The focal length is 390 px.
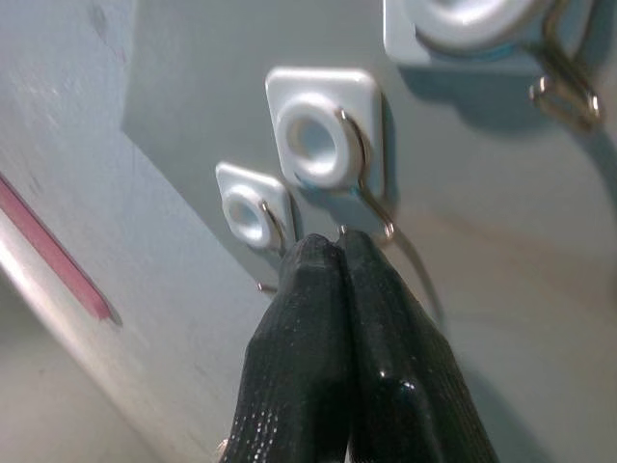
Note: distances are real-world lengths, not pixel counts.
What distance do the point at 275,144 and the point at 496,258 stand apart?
3.43 inches

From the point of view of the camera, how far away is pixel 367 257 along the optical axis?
0.264ft

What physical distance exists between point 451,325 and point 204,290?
21.6 centimetres

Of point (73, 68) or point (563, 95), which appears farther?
point (73, 68)

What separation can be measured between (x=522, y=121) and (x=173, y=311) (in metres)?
0.376

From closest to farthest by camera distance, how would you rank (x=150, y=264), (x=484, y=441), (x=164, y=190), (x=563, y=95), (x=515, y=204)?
1. (x=484, y=441)
2. (x=563, y=95)
3. (x=515, y=204)
4. (x=164, y=190)
5. (x=150, y=264)

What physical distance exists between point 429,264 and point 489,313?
0.023m

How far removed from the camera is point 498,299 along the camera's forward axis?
4.59 inches

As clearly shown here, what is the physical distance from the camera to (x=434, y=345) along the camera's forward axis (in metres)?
0.062

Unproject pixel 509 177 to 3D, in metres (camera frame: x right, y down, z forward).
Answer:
(0.050, -0.012, 0.095)

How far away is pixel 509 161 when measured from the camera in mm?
93

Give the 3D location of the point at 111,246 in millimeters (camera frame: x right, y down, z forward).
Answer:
(-222, 24, 428)

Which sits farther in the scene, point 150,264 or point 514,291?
point 150,264

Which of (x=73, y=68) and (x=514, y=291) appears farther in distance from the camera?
(x=73, y=68)

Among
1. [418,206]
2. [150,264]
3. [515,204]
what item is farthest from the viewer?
[150,264]

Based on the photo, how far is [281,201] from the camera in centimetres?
15.9

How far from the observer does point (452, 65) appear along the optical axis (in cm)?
8.8

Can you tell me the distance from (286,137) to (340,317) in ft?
0.261

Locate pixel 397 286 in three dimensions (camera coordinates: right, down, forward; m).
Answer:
(0.016, 0.011, 0.072)

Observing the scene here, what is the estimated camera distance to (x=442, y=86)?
0.094 meters

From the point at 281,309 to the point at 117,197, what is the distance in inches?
12.40

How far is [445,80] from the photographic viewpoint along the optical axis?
0.303ft

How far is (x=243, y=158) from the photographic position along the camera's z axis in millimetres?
170
